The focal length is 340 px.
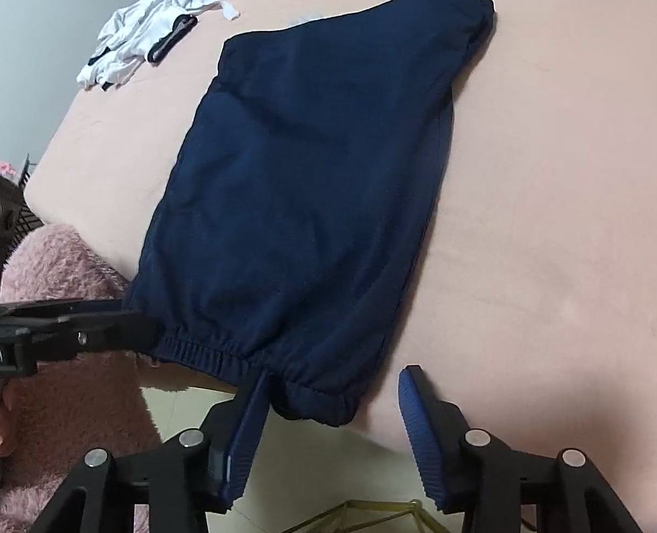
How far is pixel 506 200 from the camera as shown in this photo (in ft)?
0.45

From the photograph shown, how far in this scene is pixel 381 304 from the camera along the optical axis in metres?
0.13

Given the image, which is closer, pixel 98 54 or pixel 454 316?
pixel 454 316

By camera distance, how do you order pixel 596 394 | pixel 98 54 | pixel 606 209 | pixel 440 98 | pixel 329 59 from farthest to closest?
pixel 98 54
pixel 329 59
pixel 440 98
pixel 606 209
pixel 596 394

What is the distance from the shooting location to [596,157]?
124 mm

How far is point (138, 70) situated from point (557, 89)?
551 mm

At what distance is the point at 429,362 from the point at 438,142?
10.5 centimetres

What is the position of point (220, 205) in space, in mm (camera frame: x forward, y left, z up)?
(175, 58, 34)

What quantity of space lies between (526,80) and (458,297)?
139 mm

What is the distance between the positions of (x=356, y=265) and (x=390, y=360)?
0.141 ft

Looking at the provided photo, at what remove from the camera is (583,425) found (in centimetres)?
9.5

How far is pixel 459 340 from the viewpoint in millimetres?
128

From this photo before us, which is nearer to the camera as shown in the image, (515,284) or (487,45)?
(515,284)

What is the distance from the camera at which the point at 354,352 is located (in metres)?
0.13

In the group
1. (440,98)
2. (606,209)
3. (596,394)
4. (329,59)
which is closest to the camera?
(596,394)

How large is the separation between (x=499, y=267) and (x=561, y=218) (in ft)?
0.13

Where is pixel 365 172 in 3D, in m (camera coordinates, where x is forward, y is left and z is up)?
(0.154, -0.017, 0.044)

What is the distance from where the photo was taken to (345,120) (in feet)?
0.56

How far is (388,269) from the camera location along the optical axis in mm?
137

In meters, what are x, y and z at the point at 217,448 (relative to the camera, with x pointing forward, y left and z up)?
(0.069, 0.027, -0.043)

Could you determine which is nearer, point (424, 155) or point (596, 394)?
point (596, 394)

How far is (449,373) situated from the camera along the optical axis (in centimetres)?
12.6

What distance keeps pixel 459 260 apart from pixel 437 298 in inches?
0.76
